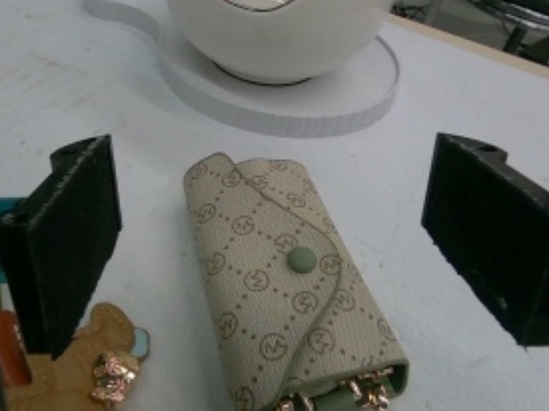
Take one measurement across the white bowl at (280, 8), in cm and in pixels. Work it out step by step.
Actual size ≈ 11.4 cm
Opposite edges: (172, 14), (386, 14)
Size in the image = 386 − 172 = 214 px
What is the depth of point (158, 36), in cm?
29.9
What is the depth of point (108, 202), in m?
0.104
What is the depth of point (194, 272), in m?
0.179
